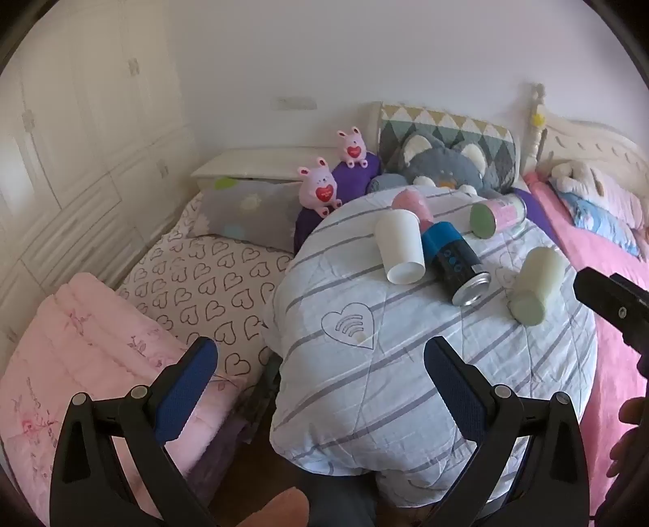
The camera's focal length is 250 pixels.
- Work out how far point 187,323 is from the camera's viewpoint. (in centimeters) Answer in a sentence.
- The depth is 81.1 cm.
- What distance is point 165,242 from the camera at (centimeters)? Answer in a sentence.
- It's 116.6 cm away.
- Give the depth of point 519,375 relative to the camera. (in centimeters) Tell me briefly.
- 21.0 cm, roughly.
